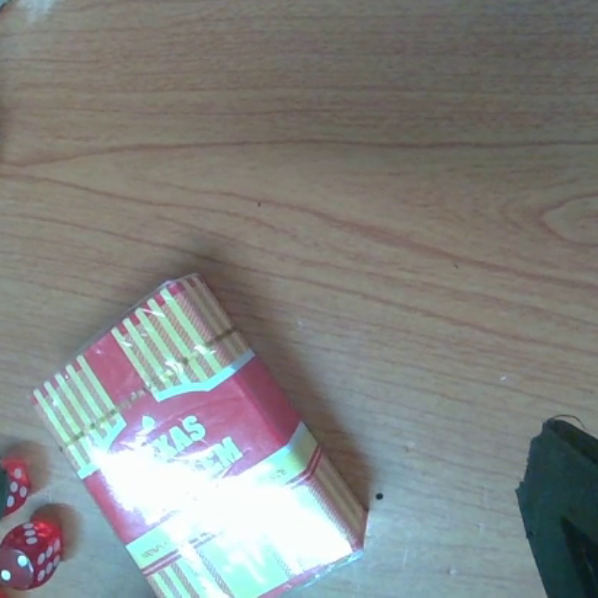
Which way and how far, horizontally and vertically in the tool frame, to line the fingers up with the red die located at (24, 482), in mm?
Left by 84mm and down by 91mm.
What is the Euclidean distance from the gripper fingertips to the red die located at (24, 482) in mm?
143mm.
